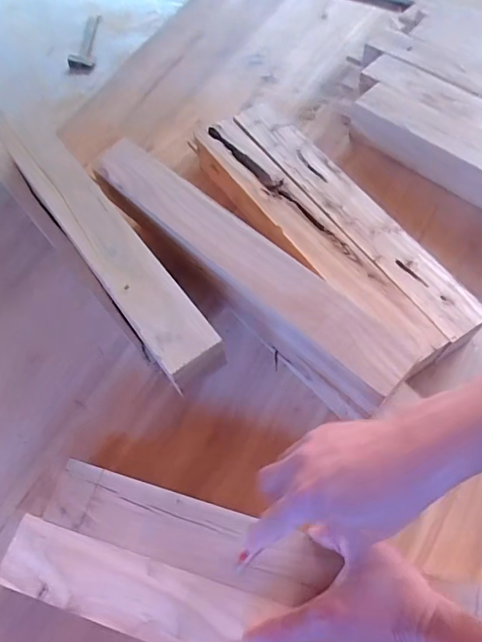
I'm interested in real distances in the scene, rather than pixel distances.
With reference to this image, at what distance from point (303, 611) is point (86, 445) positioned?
282 mm

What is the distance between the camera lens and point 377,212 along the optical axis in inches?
22.27

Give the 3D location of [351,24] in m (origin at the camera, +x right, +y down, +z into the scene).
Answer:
(0.183, -0.491, 0.773)

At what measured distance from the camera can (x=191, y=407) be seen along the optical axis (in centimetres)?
52.4

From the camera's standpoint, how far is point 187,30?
81.9 cm

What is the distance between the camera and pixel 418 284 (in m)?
0.521

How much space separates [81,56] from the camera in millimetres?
1559

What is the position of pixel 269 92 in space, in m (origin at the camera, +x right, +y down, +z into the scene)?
(0.046, -0.367, 0.749)

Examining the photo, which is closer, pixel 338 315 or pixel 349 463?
pixel 349 463

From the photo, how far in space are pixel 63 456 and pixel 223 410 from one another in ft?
0.597

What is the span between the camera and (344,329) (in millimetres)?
442

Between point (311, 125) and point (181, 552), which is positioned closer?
point (181, 552)

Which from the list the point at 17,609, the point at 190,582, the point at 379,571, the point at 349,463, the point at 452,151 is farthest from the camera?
the point at 452,151

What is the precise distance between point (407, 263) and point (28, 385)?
1.537 ft

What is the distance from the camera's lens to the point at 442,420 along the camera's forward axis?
12.22 inches

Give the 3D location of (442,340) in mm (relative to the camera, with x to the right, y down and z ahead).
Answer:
(212, 20, 489)

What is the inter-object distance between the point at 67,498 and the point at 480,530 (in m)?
0.404

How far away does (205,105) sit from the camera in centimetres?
72.2

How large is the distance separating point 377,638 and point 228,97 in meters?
0.726

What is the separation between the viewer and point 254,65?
77.5 cm

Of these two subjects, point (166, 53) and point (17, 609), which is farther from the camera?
point (166, 53)

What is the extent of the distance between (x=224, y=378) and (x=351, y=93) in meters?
0.459

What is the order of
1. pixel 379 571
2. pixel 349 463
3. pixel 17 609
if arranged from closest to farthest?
1. pixel 349 463
2. pixel 379 571
3. pixel 17 609
